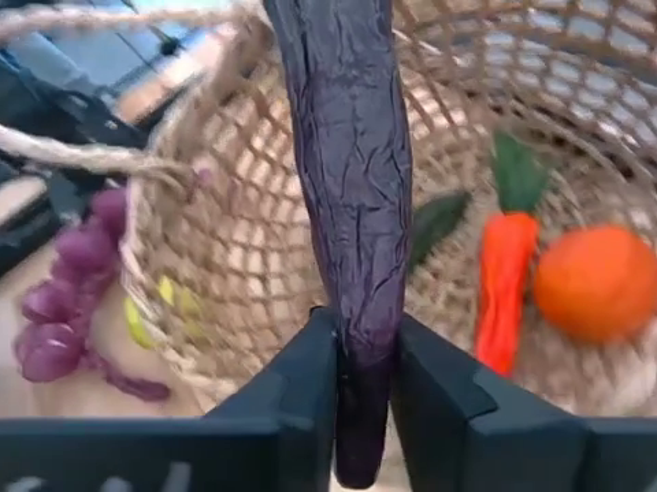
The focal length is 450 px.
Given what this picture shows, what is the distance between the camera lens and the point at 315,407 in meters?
0.060

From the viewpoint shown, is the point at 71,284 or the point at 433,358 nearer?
the point at 433,358

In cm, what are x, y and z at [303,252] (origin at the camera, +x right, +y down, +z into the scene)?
(-2.3, 0.5, 38.9)

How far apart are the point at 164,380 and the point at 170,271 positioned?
182 mm

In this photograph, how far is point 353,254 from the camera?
9.1 centimetres

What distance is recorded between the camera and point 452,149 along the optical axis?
1.357 ft

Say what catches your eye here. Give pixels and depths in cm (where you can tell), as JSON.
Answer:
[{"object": "dark purple eggplant", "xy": [346, 151], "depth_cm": 9.0}, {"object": "green cucumber", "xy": [437, 224], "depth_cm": 38.3}, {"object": "orange carrot", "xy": [507, 274]}]

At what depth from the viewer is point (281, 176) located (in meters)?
0.361

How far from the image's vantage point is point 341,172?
0.297ft

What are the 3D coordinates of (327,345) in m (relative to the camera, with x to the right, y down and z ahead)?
(0.000, 0.018, 0.082)

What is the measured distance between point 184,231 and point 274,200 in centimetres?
9.7

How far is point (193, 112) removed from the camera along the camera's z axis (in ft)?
0.900

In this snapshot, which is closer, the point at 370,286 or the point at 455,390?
the point at 455,390

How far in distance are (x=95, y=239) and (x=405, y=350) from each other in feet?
1.404

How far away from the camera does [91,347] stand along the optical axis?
0.418m

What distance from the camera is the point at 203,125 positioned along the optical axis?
28.6 centimetres

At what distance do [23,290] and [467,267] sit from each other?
1.651 feet

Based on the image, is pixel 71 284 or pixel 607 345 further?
pixel 71 284
